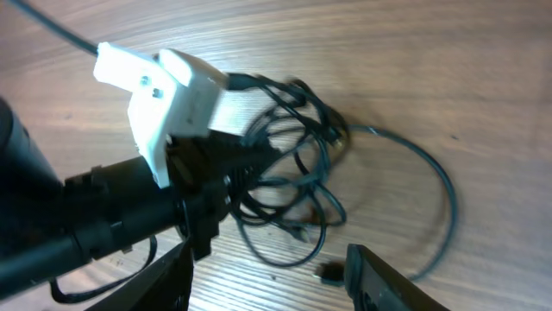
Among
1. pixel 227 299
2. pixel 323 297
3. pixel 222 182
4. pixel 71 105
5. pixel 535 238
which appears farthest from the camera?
pixel 71 105

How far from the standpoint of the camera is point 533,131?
235 millimetres

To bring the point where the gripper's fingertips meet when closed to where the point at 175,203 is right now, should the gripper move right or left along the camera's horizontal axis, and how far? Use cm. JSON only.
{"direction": "left", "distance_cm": 6.3}

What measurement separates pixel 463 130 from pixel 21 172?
12.42 inches

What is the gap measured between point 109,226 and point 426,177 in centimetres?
26.5

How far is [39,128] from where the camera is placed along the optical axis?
0.523m

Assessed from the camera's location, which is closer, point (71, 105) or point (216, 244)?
point (216, 244)

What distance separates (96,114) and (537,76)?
561 millimetres

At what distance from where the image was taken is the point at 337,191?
30.1cm

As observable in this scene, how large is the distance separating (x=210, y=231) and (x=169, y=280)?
0.118 m

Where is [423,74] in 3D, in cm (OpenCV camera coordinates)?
(14.5, -7.7, 26.8)

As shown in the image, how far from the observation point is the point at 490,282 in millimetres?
248

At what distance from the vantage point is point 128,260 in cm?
43.1

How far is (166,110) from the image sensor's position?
15.1cm

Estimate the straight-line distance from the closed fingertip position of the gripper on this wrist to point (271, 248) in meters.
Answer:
0.250

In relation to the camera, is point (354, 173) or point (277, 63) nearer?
point (354, 173)

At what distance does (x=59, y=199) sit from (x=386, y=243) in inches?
10.79

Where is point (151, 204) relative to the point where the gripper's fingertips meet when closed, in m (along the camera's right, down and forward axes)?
(-0.076, -0.004, 0.080)

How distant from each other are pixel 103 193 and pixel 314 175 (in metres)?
0.205

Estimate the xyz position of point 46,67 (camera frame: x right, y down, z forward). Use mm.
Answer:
(-421, -161, 513)

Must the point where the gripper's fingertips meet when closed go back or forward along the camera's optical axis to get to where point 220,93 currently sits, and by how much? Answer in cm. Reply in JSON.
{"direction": "forward", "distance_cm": 7.7}

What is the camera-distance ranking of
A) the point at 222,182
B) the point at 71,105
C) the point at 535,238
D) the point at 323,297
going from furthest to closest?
the point at 71,105 → the point at 323,297 → the point at 535,238 → the point at 222,182

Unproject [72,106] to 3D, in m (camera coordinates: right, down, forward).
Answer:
(-0.351, -0.084, 0.484)

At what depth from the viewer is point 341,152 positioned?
0.984 feet

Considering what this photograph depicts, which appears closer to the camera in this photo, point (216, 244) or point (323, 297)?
point (323, 297)

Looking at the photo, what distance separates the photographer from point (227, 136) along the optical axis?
0.226m

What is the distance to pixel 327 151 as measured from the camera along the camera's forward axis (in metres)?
0.304
